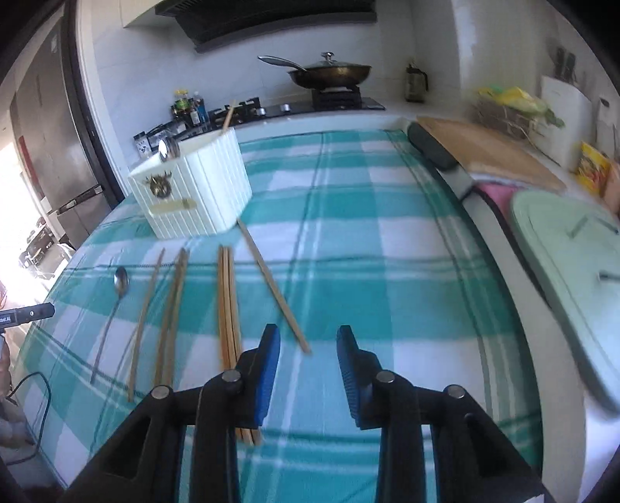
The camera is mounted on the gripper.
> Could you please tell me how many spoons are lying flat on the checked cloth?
Just one spoon.
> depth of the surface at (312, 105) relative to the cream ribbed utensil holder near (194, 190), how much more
482 millimeters
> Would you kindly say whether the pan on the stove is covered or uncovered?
The pan is covered with a lid.
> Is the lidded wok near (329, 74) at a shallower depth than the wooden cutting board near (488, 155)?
no
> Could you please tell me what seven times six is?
Seven times six is forty-two.
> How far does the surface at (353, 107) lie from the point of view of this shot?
674 millimeters
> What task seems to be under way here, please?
It looks like chopsticks and spoons are being sorted into or out of a utensil holder.
